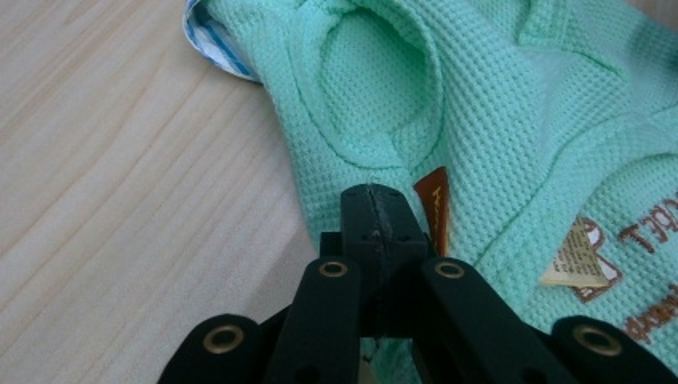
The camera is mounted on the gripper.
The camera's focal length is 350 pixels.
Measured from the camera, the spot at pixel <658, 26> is 13 cm away.
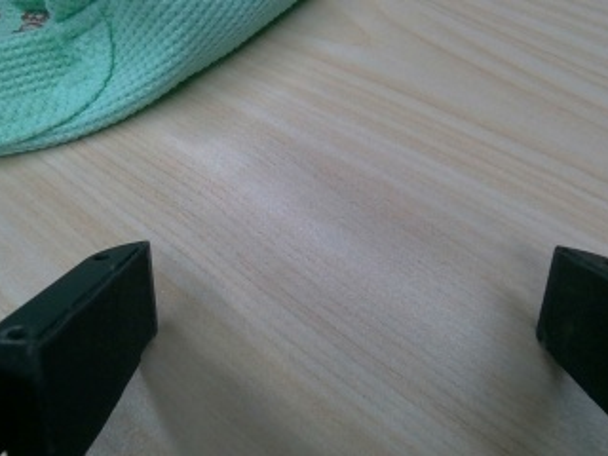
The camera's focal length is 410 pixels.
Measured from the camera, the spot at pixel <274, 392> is 9 cm away.
